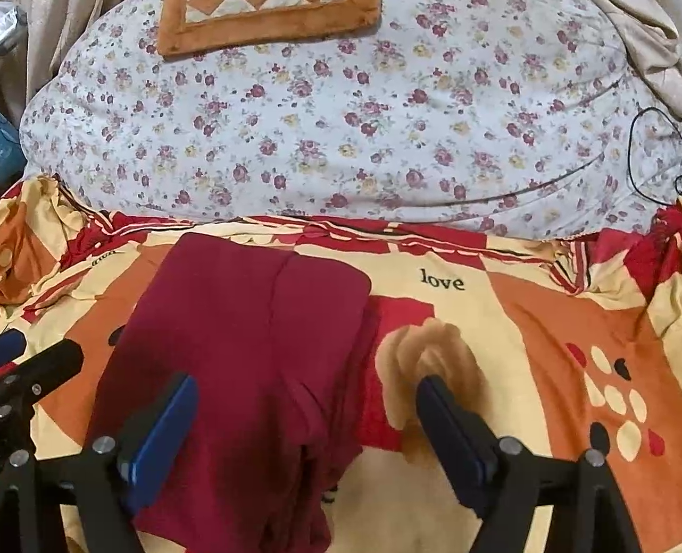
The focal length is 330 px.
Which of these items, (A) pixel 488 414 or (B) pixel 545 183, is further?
(B) pixel 545 183

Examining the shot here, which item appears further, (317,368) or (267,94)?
(267,94)

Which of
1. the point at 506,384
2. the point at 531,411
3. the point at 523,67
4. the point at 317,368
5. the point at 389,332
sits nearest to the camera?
the point at 317,368

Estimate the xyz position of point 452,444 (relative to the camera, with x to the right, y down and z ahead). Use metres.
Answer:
(0.033, 0.046, 0.079)

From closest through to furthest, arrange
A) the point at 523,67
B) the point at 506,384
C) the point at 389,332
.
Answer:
the point at 506,384, the point at 389,332, the point at 523,67

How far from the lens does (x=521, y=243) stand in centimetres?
43.0

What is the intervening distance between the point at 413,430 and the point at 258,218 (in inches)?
15.14

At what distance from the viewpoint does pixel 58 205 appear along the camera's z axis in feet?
1.49

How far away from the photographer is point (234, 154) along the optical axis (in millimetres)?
468

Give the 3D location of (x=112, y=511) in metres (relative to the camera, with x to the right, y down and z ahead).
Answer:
(-0.045, 0.049, 0.041)

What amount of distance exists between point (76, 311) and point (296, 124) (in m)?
0.41

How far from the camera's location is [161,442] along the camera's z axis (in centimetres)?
7.2

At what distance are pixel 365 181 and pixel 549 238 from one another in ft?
1.02

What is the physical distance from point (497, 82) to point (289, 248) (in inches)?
16.82

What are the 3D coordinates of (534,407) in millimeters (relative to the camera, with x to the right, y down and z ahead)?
(161, 103, 217)

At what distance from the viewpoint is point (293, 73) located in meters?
0.45

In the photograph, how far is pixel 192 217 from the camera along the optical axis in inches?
19.86

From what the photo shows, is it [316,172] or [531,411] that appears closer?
[531,411]

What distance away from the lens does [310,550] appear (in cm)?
13.8

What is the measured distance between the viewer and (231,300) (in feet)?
0.76

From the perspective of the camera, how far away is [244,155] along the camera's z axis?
1.530ft

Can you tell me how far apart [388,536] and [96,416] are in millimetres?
208

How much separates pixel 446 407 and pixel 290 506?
10.9 centimetres
